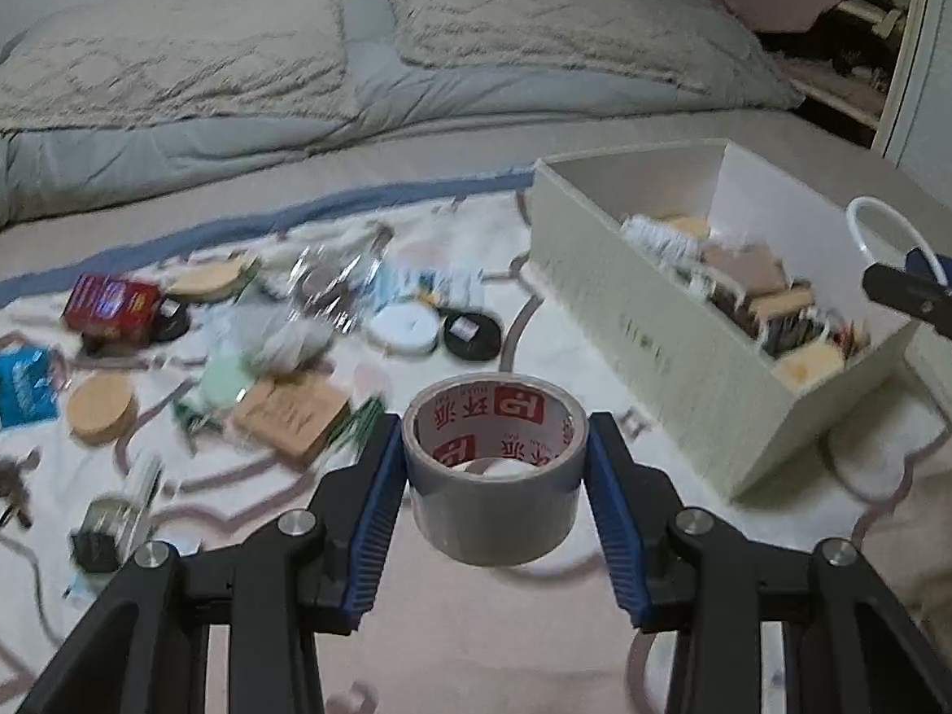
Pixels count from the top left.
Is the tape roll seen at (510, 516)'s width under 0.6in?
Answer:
No
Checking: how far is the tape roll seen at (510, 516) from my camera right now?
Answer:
0.100m
